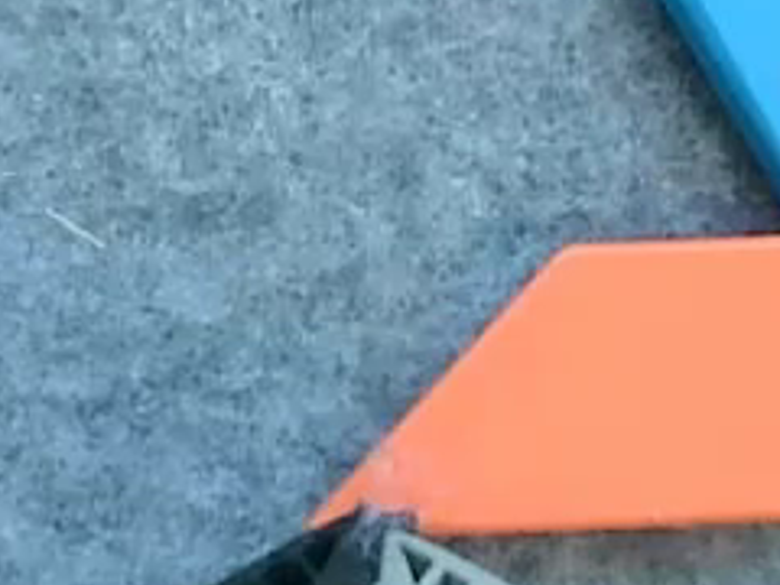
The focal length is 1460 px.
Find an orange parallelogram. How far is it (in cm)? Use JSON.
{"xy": [667, 385], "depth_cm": 12.7}
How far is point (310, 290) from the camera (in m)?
0.137
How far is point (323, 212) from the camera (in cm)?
13.8
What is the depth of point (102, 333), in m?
0.137
